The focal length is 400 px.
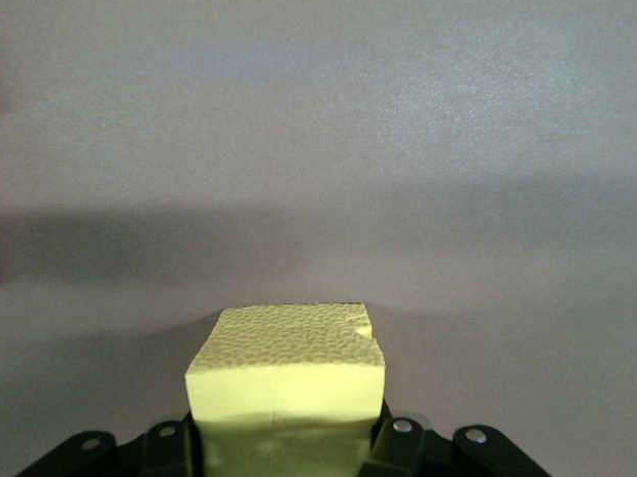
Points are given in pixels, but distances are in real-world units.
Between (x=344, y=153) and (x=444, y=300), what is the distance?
7.7 centimetres

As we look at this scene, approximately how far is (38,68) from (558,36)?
0.202m

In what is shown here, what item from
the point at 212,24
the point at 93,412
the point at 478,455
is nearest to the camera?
the point at 478,455

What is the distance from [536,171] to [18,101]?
0.684 feet

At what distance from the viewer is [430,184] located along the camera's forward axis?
0.540 feet

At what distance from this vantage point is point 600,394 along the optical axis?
18.4 cm

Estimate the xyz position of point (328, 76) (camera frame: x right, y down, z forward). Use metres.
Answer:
(0.004, -0.063, 0.156)

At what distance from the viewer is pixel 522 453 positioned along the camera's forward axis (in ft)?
0.324

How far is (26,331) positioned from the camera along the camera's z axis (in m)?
0.167

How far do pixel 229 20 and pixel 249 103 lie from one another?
3.1 centimetres

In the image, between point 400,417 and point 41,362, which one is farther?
point 41,362

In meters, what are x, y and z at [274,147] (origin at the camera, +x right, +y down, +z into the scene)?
(-0.018, -0.036, 0.159)

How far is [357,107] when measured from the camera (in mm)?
158

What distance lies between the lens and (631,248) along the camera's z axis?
0.567 ft

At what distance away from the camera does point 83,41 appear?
15.0 cm

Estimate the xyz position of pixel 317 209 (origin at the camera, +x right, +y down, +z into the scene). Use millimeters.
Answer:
(0, -12, 164)

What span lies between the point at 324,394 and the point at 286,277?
0.210 feet

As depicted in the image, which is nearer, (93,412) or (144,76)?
(144,76)

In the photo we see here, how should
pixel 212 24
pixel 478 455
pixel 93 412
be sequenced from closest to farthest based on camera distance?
pixel 478 455 → pixel 212 24 → pixel 93 412

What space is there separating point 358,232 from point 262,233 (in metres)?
0.040

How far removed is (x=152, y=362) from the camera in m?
0.172

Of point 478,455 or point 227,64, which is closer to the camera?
point 478,455

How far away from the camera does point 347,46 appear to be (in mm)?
154
